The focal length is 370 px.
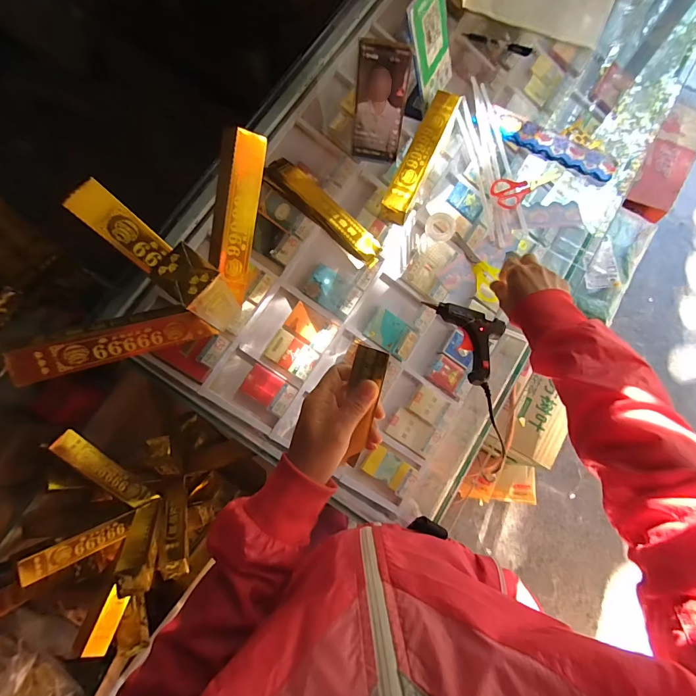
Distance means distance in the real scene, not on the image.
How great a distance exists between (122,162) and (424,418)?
6.248ft

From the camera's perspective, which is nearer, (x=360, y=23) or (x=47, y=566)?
(x=47, y=566)

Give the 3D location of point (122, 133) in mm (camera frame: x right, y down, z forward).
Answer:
(-1030, -982, 1690)

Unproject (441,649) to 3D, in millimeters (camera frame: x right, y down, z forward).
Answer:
(51, 167, 204)

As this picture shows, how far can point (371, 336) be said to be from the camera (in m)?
0.683

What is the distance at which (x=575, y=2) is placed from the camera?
0.672 meters

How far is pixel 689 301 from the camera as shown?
4.271ft

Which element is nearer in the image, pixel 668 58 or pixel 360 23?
pixel 360 23

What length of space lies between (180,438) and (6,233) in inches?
18.60

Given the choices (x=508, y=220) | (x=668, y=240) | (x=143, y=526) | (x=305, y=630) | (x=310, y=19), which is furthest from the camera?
(x=668, y=240)

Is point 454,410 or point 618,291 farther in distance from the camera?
point 618,291

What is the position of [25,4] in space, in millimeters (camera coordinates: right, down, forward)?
(-1250, -1329, 1432)

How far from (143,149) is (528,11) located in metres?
1.636

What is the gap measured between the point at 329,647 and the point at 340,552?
0.085 m

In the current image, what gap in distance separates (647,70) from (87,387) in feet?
4.801

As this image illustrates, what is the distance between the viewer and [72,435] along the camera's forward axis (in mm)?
641

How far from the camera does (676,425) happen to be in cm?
32.1

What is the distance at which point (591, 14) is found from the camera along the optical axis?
66.8 cm

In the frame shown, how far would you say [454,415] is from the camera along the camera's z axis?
0.703 meters

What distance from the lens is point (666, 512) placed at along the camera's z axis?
28.4 centimetres

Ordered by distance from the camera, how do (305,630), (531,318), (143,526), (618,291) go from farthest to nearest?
1. (618,291)
2. (143,526)
3. (531,318)
4. (305,630)

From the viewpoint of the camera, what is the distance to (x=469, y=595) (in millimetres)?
237

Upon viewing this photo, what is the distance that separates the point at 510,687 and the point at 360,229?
539 mm
